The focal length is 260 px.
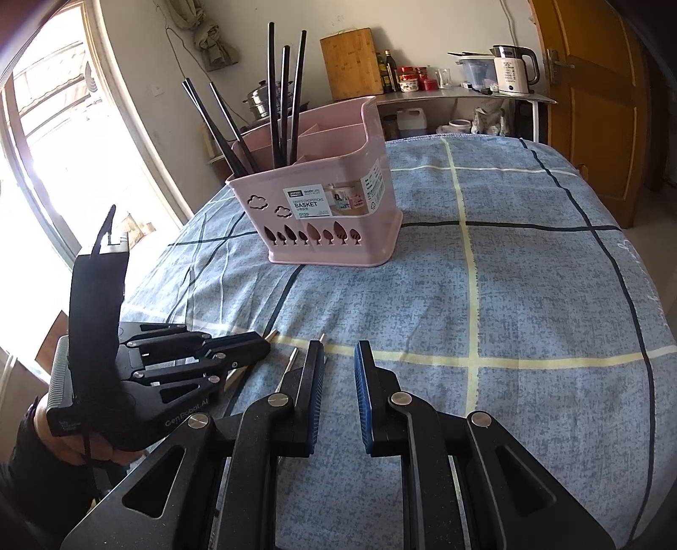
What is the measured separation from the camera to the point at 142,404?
9.7 centimetres

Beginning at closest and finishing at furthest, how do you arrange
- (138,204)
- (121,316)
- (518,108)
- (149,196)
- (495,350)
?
1. (495,350)
2. (121,316)
3. (518,108)
4. (149,196)
5. (138,204)

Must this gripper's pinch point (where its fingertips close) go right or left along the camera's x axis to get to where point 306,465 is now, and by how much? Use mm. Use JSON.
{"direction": "left", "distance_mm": 20}

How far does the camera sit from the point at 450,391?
0.139 m

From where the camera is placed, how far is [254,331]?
209 mm

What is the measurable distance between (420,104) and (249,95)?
942 millimetres

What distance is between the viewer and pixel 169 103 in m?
0.934

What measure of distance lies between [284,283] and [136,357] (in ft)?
0.518

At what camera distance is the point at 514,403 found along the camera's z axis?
11.8 cm

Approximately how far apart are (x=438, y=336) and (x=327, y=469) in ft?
0.375

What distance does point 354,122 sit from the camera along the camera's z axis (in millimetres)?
222

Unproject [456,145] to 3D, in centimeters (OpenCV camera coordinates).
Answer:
(21.4, -24.9, 38.3)

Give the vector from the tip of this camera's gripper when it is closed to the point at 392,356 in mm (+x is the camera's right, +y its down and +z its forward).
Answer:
(36, 13, 41)

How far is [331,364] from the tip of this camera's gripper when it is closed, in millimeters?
55

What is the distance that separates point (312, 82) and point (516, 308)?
1.658 meters

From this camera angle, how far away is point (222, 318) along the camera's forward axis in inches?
9.73

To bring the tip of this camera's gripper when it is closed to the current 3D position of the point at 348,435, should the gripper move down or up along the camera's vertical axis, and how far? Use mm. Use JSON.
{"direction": "down", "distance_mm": 56}

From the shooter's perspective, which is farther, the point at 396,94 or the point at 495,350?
the point at 396,94

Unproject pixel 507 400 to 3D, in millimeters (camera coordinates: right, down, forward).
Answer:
(103, 70, 121)

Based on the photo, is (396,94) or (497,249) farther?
(396,94)

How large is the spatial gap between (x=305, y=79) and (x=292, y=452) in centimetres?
174.2

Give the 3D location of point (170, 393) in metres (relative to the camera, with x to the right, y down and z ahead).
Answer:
(-0.096, 0.063, 0.118)

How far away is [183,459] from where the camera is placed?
0.156 feet

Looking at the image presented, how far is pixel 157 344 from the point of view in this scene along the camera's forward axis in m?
0.157

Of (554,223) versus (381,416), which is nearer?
(381,416)

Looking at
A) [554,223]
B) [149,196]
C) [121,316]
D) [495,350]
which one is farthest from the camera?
[149,196]

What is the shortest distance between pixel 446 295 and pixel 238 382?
0.586 ft
